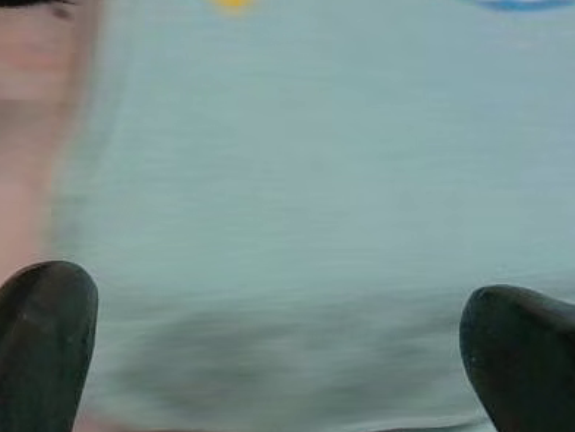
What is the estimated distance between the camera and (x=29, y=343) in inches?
2.76

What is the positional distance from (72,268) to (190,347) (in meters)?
0.123

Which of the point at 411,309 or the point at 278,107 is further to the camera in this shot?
the point at 278,107

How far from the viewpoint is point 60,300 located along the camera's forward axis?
0.271 feet

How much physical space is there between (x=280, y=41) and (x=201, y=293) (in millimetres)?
144

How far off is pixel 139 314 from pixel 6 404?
14.8 centimetres

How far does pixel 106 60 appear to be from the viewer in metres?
0.276

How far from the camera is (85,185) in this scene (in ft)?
0.760

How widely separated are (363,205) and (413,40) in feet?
0.360

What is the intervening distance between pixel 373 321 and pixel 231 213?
69 mm

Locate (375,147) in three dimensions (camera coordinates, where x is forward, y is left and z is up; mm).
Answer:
(262, -37, 29)

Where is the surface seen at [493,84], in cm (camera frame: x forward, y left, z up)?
(29.2, -9.7, 6.2)

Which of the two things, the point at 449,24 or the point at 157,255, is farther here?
the point at 449,24

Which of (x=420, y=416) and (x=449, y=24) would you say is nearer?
(x=420, y=416)

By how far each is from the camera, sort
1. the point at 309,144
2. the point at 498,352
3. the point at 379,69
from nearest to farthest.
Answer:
the point at 498,352 → the point at 309,144 → the point at 379,69

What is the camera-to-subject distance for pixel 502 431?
0.307 ft

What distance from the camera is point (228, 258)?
0.221 metres

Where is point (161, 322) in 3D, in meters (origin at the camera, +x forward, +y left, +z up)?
(0.209, 0.046, -0.039)

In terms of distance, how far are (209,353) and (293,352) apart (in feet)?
0.102

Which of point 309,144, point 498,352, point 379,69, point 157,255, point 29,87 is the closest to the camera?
point 498,352

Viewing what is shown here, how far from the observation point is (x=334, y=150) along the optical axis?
0.259 m

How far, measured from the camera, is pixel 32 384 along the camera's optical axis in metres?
0.070

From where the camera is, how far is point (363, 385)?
0.745 ft
